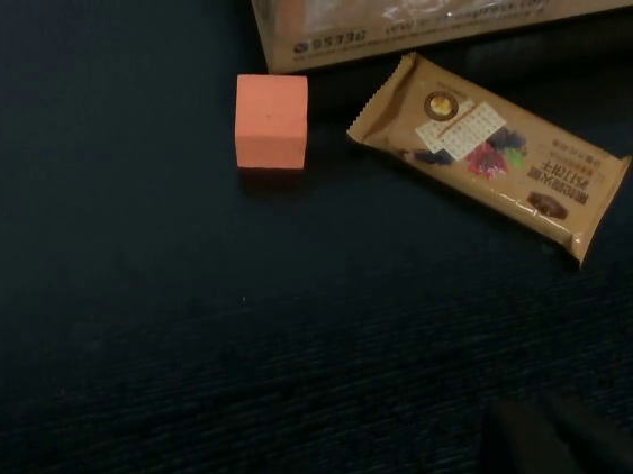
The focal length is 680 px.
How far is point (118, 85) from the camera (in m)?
0.379
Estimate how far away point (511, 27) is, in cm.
38.2
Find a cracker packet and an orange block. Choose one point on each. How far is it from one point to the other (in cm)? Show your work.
Cracker packet: at (464, 135), depth ≈ 35.1 cm
Orange block: at (271, 101), depth ≈ 33.6 cm
Offset across the image ≈ 10.0 cm
Depth offset = 35.1 − 33.6 = 1.5 cm
Distance = √(offset across the image² + depth offset²) = √(10.0² + 1.5²) = 10.1 cm
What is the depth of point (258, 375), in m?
0.329
